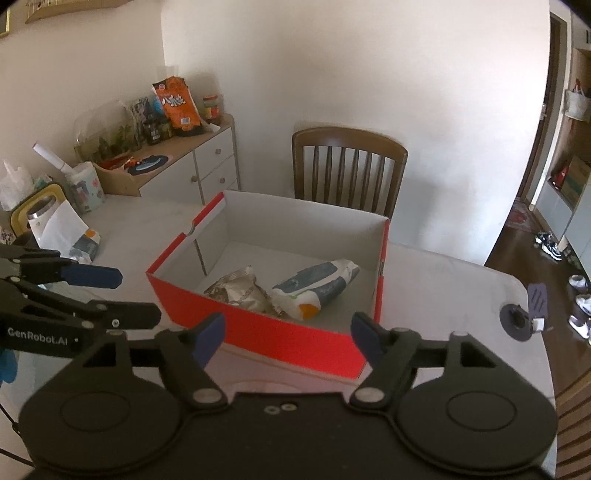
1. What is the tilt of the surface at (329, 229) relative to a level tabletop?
88 deg
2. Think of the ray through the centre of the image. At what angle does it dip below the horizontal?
40 deg
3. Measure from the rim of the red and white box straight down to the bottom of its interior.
4 inches
